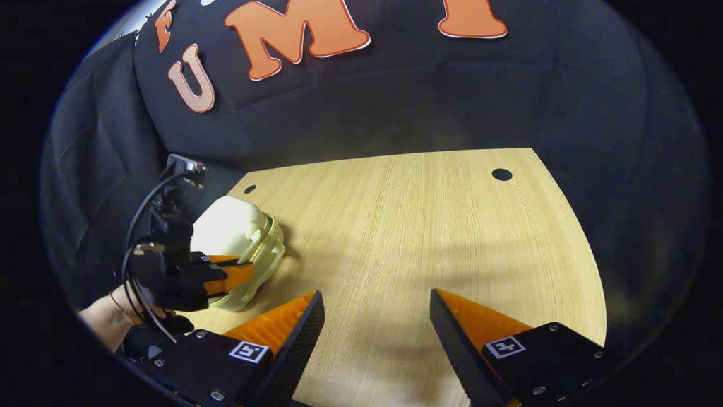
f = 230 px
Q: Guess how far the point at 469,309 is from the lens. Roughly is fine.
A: Somewhere near 0.11m.
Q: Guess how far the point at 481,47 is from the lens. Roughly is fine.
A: Somewhere near 0.35m.
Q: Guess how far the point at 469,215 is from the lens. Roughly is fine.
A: Somewhere near 0.44m.
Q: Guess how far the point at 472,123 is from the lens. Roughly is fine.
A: Somewhere near 0.53m.
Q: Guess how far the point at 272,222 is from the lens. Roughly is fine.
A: Somewhere near 0.46m.
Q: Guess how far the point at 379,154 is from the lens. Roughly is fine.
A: Somewhere near 0.70m.
